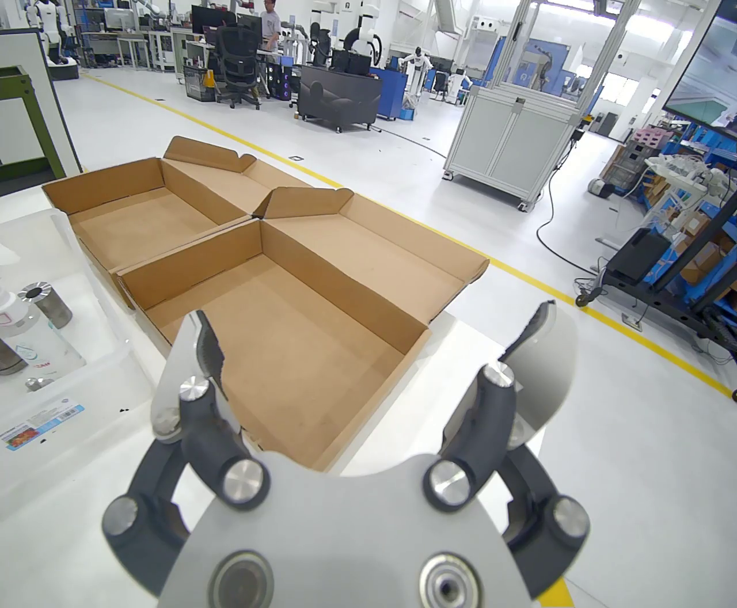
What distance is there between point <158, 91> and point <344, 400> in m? 5.18 metres
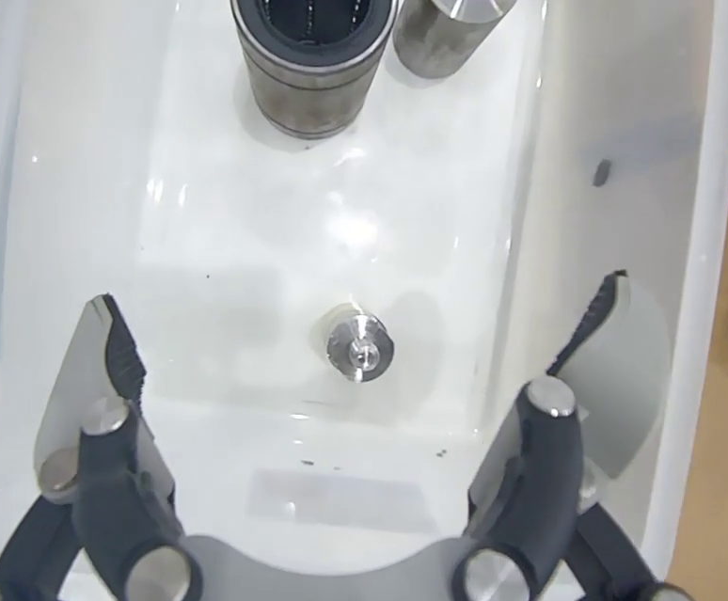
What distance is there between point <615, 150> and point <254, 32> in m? 0.13 metres
